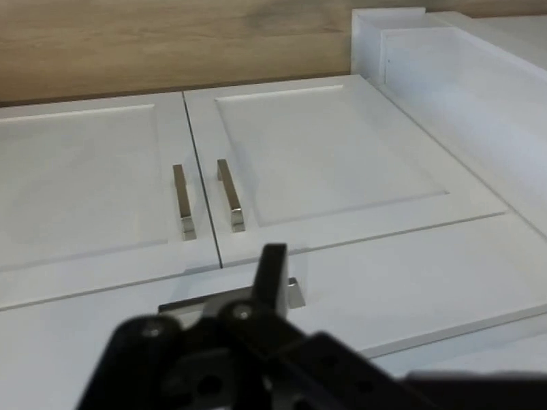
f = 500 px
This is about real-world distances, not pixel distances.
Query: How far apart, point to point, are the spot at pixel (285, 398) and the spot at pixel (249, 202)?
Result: Approximately 0.59 meters.
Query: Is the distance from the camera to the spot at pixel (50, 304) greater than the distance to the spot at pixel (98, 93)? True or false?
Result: false
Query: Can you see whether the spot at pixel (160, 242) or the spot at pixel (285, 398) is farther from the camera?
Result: The spot at pixel (160, 242) is the more distant one.
